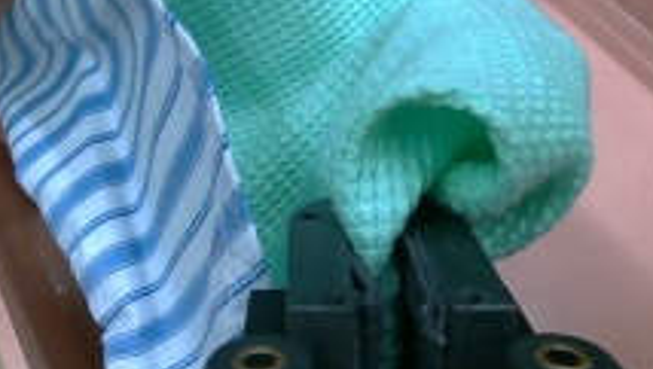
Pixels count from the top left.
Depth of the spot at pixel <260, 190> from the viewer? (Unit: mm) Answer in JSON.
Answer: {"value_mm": 118}
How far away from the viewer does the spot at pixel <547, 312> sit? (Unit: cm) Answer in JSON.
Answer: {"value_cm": 21.4}
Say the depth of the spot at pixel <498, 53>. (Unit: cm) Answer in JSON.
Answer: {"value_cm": 9.1}
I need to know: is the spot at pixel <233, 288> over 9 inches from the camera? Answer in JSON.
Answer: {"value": false}
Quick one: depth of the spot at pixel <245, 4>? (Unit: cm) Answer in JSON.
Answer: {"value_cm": 12.4}
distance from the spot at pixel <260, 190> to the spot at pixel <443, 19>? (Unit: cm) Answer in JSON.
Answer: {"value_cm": 4.3}
